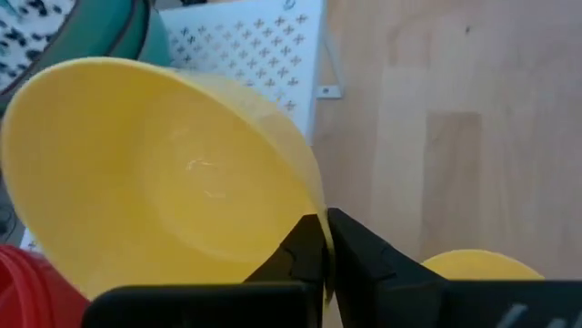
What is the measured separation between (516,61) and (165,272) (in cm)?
35.1

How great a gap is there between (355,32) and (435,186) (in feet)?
0.652

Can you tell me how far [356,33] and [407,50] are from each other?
6.4cm

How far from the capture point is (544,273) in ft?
0.787

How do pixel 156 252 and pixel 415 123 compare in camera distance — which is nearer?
pixel 156 252

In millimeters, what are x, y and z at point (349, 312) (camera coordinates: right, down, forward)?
(15, 38, 76)

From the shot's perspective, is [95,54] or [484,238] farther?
[484,238]

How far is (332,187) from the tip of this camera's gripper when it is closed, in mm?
202

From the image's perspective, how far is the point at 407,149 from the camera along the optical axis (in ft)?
0.970

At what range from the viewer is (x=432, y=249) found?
0.268 meters

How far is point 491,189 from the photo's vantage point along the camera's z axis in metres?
0.266

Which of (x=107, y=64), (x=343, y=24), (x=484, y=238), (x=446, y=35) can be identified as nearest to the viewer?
(x=107, y=64)

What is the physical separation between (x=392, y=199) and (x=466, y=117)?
109 mm

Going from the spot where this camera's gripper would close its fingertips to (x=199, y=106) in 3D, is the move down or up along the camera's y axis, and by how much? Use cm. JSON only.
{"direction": "up", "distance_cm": 4.3}

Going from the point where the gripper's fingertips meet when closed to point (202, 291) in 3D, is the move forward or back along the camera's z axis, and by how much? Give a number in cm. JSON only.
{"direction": "back", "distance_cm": 7.4}

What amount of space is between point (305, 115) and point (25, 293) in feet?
0.570

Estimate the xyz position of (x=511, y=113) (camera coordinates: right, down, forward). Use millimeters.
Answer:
(206, -51, 276)

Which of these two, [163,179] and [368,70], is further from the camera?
[368,70]

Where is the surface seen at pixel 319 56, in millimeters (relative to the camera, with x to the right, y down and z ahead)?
(18, -74, 197)

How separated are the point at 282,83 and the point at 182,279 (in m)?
0.130

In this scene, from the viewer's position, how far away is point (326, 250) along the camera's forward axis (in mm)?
87

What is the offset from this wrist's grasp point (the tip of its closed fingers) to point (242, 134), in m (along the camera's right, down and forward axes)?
(-0.030, -0.032, 0.007)

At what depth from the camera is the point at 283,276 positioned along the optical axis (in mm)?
61

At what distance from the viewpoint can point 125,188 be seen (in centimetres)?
13.1

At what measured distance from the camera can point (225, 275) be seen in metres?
0.134

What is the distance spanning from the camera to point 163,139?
0.126m

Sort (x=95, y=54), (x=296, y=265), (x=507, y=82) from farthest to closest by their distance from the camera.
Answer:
(x=507, y=82), (x=95, y=54), (x=296, y=265)
